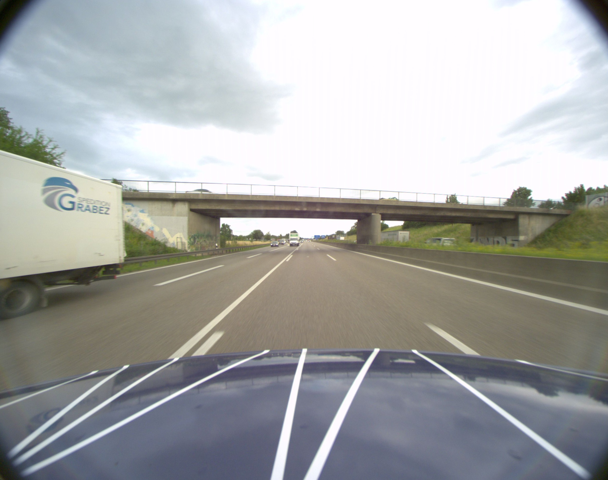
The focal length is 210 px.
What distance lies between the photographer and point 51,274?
504 centimetres

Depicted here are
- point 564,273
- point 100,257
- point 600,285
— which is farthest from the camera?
point 100,257

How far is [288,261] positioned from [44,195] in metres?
12.6

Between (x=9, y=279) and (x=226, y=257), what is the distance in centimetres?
1676

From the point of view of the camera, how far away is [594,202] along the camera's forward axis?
1101 inches

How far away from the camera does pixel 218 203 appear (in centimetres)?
2307

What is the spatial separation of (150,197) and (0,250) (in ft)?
64.1

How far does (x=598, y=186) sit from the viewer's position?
169 feet

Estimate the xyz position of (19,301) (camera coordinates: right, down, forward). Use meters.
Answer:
(-6.21, 1.27, 4.64)

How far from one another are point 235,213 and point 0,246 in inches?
875

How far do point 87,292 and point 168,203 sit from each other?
16.8 m

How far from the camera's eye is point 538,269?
597 centimetres

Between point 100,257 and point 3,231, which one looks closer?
point 3,231

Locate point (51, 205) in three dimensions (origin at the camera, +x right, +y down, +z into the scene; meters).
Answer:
(-6.01, -0.88, 5.06)

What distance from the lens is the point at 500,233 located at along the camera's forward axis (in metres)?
32.7

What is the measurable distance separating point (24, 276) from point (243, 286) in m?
5.09

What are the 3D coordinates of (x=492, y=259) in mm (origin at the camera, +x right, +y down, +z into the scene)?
(6526, 607, 7430)

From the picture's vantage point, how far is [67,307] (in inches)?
225

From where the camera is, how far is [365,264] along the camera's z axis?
1347cm

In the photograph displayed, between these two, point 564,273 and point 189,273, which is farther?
point 189,273

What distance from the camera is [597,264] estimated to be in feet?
17.1

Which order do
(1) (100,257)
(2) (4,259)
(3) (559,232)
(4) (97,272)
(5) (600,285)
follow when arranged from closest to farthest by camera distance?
(2) (4,259) < (5) (600,285) < (1) (100,257) < (4) (97,272) < (3) (559,232)

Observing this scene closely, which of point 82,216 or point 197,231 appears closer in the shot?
point 82,216
